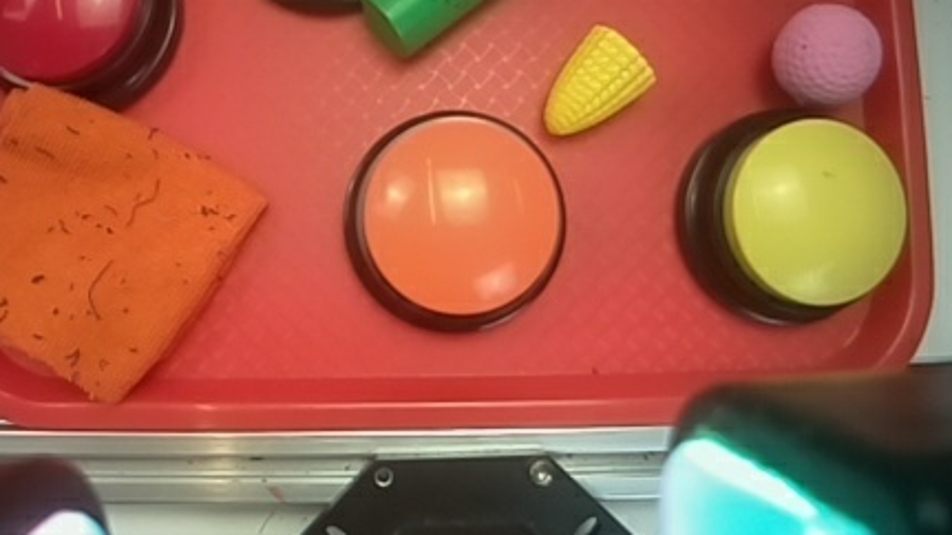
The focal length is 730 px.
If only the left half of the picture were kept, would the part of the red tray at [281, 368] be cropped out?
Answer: No.
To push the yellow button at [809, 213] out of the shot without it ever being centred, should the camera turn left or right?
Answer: Left.
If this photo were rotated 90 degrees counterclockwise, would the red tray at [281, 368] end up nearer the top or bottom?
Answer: Bottom.
